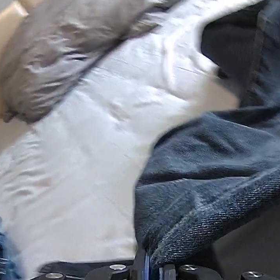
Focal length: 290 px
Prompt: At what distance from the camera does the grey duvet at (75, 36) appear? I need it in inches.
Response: Approximately 43.5in.

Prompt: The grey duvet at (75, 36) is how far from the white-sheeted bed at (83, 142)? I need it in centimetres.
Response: I'd say 62.5cm.

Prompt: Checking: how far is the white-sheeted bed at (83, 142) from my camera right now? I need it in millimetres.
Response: Estimated at 661mm.

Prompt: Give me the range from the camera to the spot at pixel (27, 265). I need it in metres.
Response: The camera is 0.445m from the spot at pixel (27, 265).

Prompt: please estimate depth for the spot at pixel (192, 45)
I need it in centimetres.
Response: That's 72.1cm.

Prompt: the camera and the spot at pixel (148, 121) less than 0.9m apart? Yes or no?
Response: Yes

